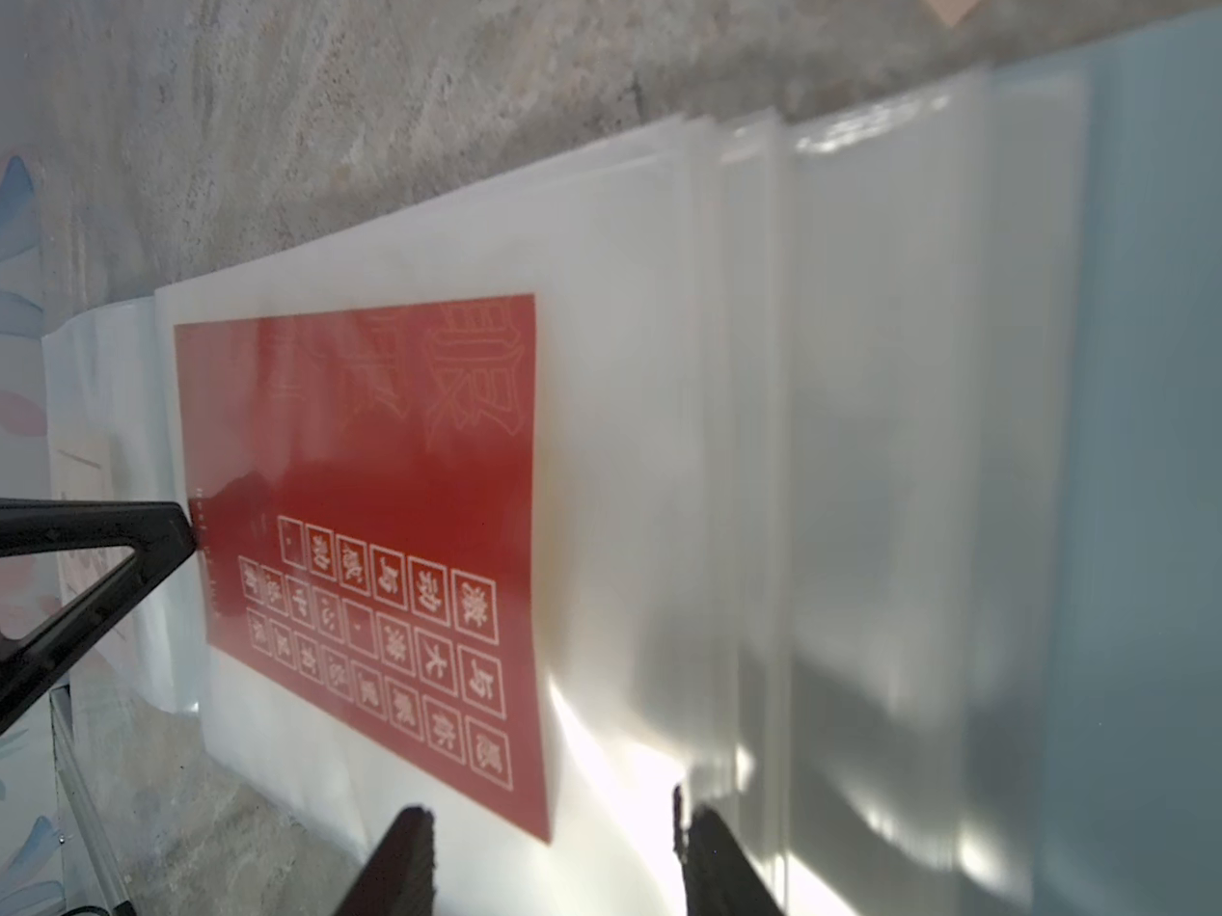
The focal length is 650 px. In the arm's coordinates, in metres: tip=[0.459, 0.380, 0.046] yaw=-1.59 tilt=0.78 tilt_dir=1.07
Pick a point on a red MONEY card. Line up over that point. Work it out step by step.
Red MONEY card: pixel (356, 421)
Spot straight below the gripper: (658, 775)
Offset right in the picture ≈ -0.081 m
Offset up in the picture ≈ 0.053 m
Picture right, in the arm's axes = (cos(yaw), sin(yaw)) = (cos(-1.59), sin(-1.59)) = (-0.019, -1.000)
Picture up, in the arm's axes = (-sin(yaw), cos(yaw)) = (1.000, -0.019)
Move = offset right × picture right + offset up × picture up = -0.081 × (-0.019, -1.000) + 0.053 × (1.000, -0.019) = (0.055, 0.080) m
Target = tip + move = (0.459, 0.380) + (0.055, 0.080) = (0.514, 0.460) m
Length of the move = √(0.055² + 0.080²) = 0.097 m
Already lined up (within 0.02 m)? 0.097 ≥ 0.02, so no
